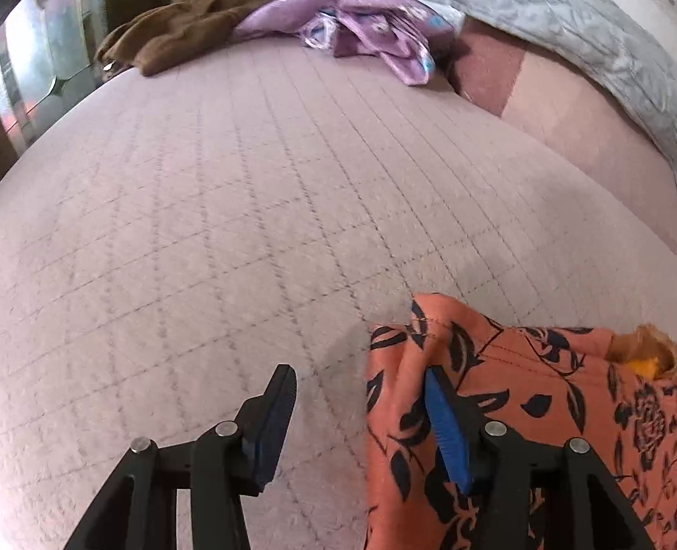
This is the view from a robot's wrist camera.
Prompt: Which is at a greater distance from the camera, point [443, 334] or point [551, 278]? Use a full sentence.
Response: In terms of distance to the camera, between point [443, 334] and point [551, 278] the larger belongs to point [551, 278].

Prompt: Point [163, 482] and point [597, 374]: which one is nearer to the camera? Use a full sentence.
Response: Of the two, point [163, 482] and point [597, 374], the one nearest the camera is point [163, 482].

Prompt: Give the 3D distance separating point [443, 334] and point [551, 278]. (in centimeters) Tell me briefly.
Response: The straight-line distance between point [443, 334] and point [551, 278] is 14.0cm.

Prompt: point [584, 218] or point [405, 272] nearer to camera
Tell me briefly.
Response: Depth-wise, of point [584, 218] and point [405, 272], the nearer is point [405, 272].

Prompt: Estimate depth: point [553, 303]. (in centimeters) Tell me briefly.
Response: Measured from the camera, point [553, 303] is 18.9cm away.

Prompt: how far is point [597, 374] from point [163, 482] in real life
(in centimeters) Tell me briefly.
Response: Measured point to point, point [163, 482] and point [597, 374] are 25.3cm apart.

